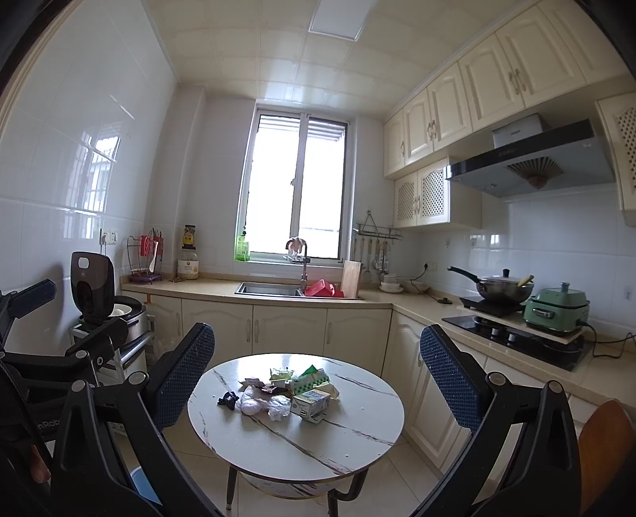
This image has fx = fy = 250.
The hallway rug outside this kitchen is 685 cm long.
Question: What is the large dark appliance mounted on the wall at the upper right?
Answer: It's a range hood.

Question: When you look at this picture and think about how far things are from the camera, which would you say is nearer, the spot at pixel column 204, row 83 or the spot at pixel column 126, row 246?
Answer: spot at pixel column 126, row 246

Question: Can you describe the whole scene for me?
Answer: This is a bright kitchen with cream cabinets, white tiled walls and a window above the sink. A small round table in the middle holds a pile of packages and crumpled plastic, and cookware sits on the stove to the right. Black gripper parts reach in from both sides of the view.

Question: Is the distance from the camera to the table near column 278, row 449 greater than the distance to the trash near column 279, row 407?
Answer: no

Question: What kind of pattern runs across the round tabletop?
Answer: Dark marble-like veins

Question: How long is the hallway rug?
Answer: 685 cm

